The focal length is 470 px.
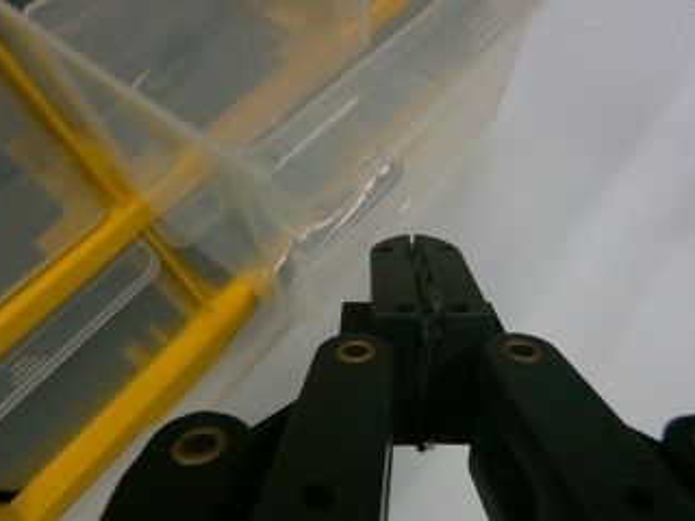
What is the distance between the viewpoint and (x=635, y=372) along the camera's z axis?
24.6 centimetres

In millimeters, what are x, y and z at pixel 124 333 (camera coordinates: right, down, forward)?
(-97, 32, 209)

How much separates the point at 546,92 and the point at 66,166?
32.3 cm

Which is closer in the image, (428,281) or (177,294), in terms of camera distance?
(428,281)

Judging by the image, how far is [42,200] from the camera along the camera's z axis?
147 millimetres

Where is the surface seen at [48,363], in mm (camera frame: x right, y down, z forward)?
(-105, 36, 170)

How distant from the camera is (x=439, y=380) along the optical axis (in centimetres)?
8.3

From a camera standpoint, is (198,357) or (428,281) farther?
(198,357)

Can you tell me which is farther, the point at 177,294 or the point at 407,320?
the point at 177,294

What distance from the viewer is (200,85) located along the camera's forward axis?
0.17 metres

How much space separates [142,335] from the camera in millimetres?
221

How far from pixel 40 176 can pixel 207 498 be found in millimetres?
128

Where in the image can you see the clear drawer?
(342,163)

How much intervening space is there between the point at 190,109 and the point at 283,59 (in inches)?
1.85

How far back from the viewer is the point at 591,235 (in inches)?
11.27

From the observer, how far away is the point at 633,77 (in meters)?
0.35

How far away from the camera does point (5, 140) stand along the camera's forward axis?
129 millimetres
